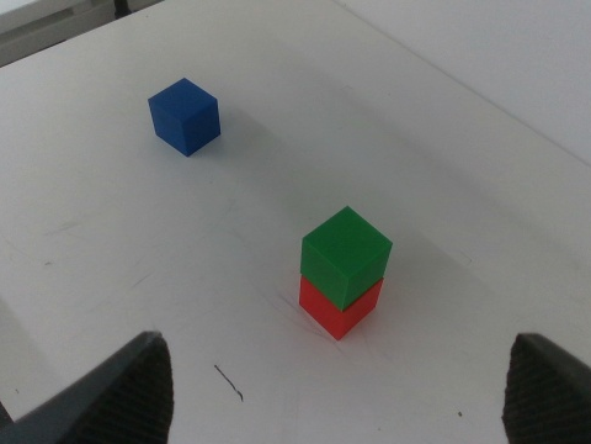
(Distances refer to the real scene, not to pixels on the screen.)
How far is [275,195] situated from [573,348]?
0.31 meters

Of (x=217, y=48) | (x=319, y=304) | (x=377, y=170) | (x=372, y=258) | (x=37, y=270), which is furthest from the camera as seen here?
(x=217, y=48)

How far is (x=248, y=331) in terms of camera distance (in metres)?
0.49

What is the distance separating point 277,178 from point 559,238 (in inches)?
11.57

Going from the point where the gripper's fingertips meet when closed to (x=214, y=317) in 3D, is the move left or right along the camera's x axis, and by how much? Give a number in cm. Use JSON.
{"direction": "left", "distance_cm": 8.1}

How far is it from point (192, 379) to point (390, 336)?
173 mm

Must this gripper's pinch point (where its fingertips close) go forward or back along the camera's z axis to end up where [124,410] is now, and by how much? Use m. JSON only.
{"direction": "back", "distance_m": 0.027}

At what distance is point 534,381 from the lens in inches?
4.11

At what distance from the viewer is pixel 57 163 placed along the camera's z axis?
0.59 metres

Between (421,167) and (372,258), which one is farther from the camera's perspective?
(421,167)

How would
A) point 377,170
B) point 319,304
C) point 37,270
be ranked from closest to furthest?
point 319,304 → point 37,270 → point 377,170

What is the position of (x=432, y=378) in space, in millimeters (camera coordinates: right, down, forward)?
(116, 132, 469)

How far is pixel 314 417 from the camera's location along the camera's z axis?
1.464ft

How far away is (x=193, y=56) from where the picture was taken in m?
0.69

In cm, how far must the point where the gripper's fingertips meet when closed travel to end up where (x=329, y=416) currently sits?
35.2

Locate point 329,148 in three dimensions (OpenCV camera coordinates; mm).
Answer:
(37, -81, 612)

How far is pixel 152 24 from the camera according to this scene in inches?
28.42

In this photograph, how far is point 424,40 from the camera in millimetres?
730

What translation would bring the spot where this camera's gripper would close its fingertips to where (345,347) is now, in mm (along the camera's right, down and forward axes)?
(33, 77, 364)

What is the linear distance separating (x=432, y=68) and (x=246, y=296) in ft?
1.27

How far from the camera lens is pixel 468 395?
46.2 cm

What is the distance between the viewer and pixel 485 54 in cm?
67.1

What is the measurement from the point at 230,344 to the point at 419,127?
0.33m

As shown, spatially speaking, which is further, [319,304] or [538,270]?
[538,270]

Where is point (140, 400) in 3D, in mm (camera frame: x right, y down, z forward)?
(-27, 31, 98)

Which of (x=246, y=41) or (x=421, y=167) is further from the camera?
(x=246, y=41)

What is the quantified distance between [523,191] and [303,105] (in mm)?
263
